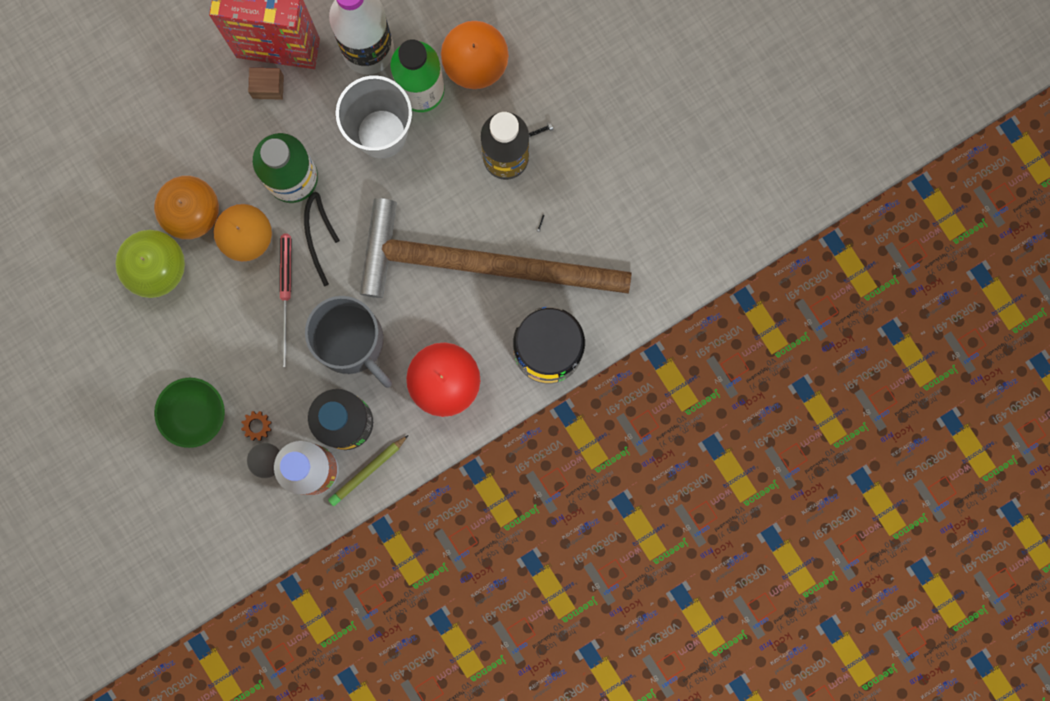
Query: How far does the camera sit from the block at (266, 83)?
(1) 0.47 meters
(2) 4.23 meters
(3) 0.98 meters
(4) 2.04 meters
Result: (4) 2.04 meters
Query: please estimate depth for the hammer at (469, 260)
(1) 9.79 meters
(2) 5.80 meters
(3) 2.03 meters
(4) 3.43 meters
Result: (3) 2.03 meters
Query: depth of the bottle at (306, 468)
(1) 1.29 meters
(2) 1.87 meters
Result: (2) 1.87 meters
Query: Which is farther away in this picture, the spot at (441, 477) or the spot at (696, 42)?
(1) the spot at (441, 477)
(2) the spot at (696, 42)
Result: (1) the spot at (441, 477)
Query: I want to know how far the cup at (375, 116) is from the camera.
(1) 2.92 meters
(2) 2.07 meters
(3) 1.04 meters
(4) 1.46 meters
Result: (2) 2.07 meters
Query: In this picture, how far from the camera is the spot at (256, 90)?
(1) 3.21 meters
(2) 1.29 meters
(3) 5.06 meters
(4) 2.04 meters
Result: (4) 2.04 meters
Query: Give me the range from the camera to the spot at (277, 152).
(1) 0.91 meters
(2) 1.92 meters
Result: (2) 1.92 meters
